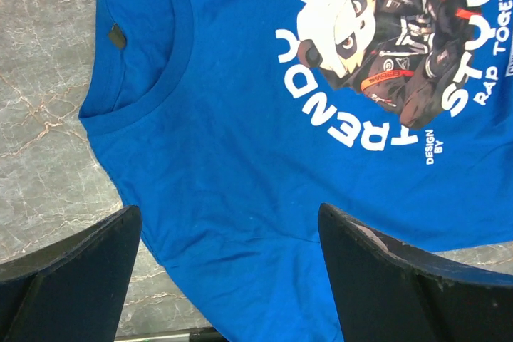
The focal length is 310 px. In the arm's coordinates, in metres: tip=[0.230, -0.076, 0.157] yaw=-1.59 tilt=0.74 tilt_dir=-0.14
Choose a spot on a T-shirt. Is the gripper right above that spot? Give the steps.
T-shirt: at (270, 108)
Spot straight below the gripper: (212, 169)
Error right in the image ≈ 0.055 m
Error up in the image ≈ 0.056 m
Image right, in the arm's axes = (cos(yaw), sin(yaw)) = (cos(-1.59), sin(-1.59)) = (-0.019, -1.000)
Image up, in the arm's axes = (-sin(yaw), cos(yaw)) = (1.000, -0.019)
Move = error right * image right + error up * image up = 0.055 * (-0.019, -1.000) + 0.056 * (1.000, -0.019) = (0.055, -0.056) m
New position = tip + move = (0.230, -0.076) + (0.055, -0.056) = (0.285, -0.132) m
Length of the move = sqrt(0.055^2 + (-0.056)^2) = 0.078 m
Lined up (within 0.02 m)? 0.078 >= 0.02, so no
